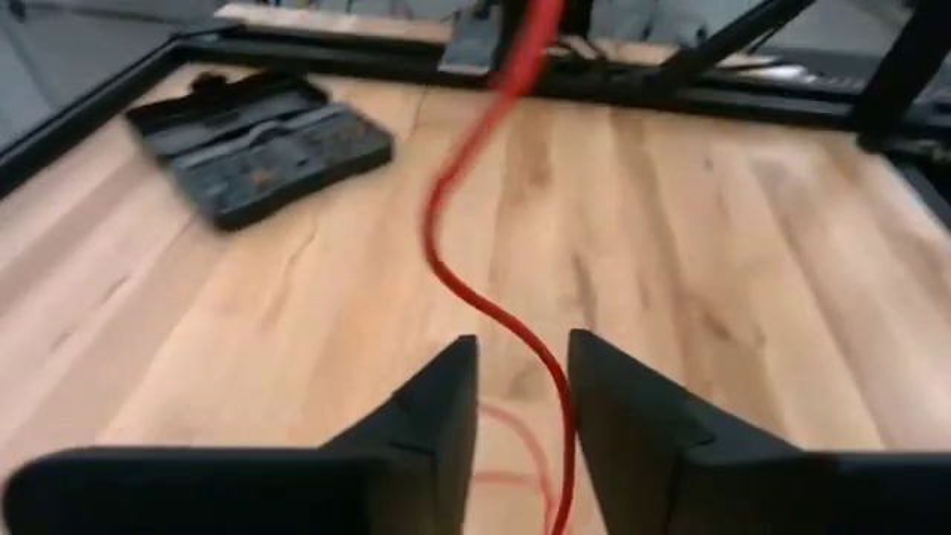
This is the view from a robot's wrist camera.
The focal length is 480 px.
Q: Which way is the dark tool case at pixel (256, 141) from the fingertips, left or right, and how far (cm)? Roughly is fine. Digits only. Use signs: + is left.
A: 19
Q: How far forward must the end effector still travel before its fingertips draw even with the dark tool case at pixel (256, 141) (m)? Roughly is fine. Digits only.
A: 0.30
